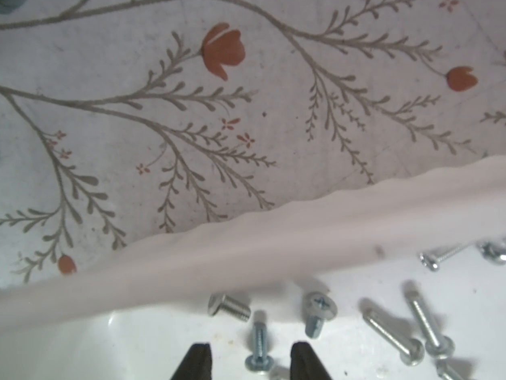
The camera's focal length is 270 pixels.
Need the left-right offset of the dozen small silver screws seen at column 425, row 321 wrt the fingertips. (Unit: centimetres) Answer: right by 6.2
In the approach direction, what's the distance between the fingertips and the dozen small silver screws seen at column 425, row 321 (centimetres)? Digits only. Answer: 0.9
